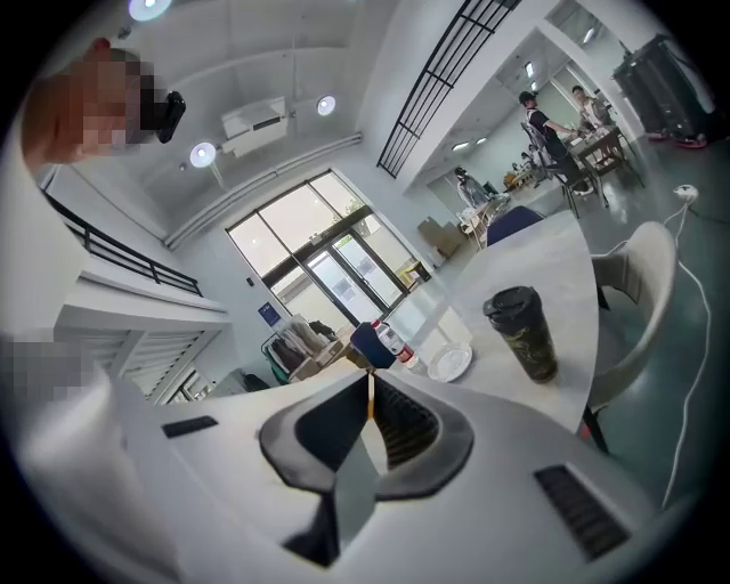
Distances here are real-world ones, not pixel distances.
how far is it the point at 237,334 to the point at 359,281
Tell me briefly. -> Roughly 9.3 ft in a straight line.
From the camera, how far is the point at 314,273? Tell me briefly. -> Estimated at 12.3 ft.
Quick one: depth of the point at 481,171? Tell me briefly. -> About 14.7 ft from the camera.
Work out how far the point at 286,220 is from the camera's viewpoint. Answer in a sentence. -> The point at 286,220 sits about 12.3 ft away.
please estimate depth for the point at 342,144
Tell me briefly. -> Somewhere near 13.0 ft.
